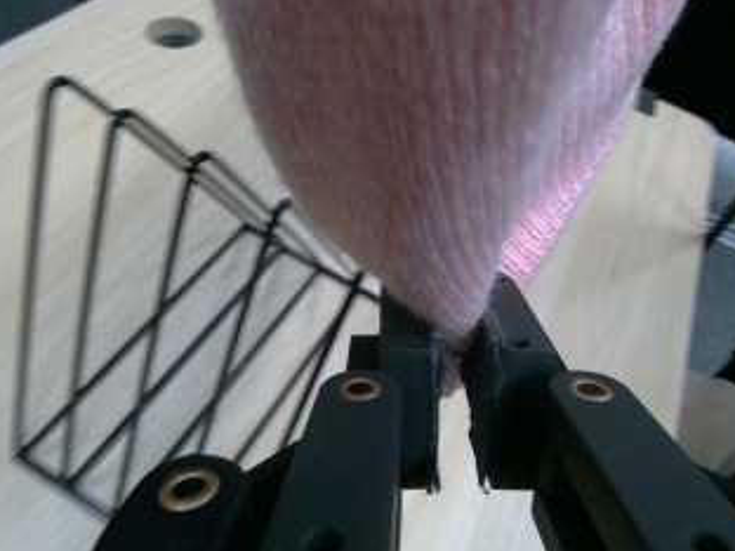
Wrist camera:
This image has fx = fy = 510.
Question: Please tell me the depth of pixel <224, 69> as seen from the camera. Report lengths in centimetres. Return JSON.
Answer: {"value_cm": 46.4}

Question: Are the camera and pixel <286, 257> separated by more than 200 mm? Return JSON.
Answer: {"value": true}

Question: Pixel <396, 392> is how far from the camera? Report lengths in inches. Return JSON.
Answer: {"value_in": 2.9}

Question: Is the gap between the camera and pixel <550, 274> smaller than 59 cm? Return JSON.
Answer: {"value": true}

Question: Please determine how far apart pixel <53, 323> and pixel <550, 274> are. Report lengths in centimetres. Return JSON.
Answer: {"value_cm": 34.1}

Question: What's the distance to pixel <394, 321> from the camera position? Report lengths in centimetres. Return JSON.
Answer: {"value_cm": 8.9}

